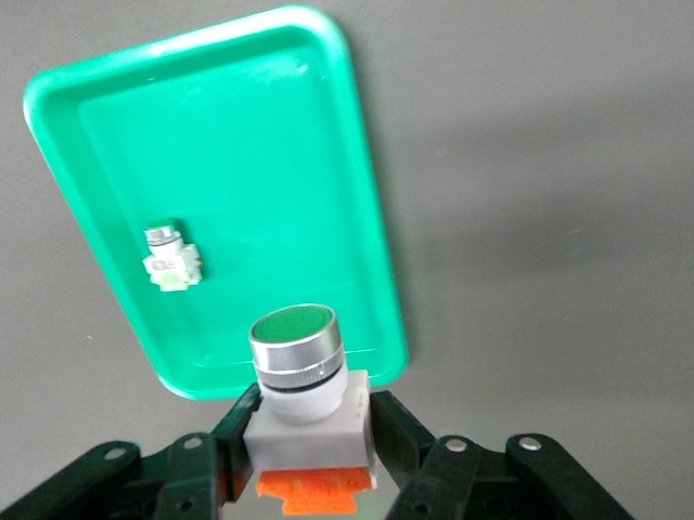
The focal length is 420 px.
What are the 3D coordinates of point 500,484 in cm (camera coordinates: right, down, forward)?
(3.5, 5.1, 9.6)

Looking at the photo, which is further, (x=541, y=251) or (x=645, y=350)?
(x=645, y=350)

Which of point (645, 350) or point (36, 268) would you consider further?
point (36, 268)

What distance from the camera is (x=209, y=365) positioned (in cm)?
46.1

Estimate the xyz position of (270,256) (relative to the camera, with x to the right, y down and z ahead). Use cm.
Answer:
(-7.4, -0.8, 39.3)

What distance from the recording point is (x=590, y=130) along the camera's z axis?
0.313 metres

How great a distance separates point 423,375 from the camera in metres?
0.436

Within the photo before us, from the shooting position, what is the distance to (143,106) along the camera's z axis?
0.344 metres

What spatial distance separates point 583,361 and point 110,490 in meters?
0.420

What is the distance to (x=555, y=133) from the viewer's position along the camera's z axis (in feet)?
1.040

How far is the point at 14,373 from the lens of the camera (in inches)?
19.97

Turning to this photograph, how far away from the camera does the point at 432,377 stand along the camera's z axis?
0.435 m

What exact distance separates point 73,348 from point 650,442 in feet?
2.107

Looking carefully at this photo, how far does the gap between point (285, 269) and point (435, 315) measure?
149mm

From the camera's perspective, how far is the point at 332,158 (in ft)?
1.131

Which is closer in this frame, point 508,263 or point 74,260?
point 508,263

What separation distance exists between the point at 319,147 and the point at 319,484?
27.2 cm

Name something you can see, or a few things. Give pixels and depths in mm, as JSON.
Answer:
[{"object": "glossy green tray", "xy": [358, 195], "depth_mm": 326}, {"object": "round-capped green button", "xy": [295, 358], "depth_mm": 117}]
